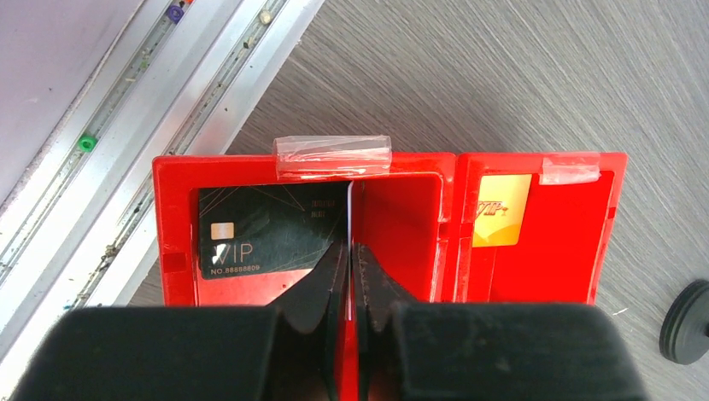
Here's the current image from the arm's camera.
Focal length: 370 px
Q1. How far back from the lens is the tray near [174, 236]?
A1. approximately 5.0 inches

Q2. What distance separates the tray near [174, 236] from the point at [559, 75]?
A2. approximately 11.2 inches

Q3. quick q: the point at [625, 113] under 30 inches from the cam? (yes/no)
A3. yes

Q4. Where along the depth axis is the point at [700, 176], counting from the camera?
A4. approximately 15.4 inches

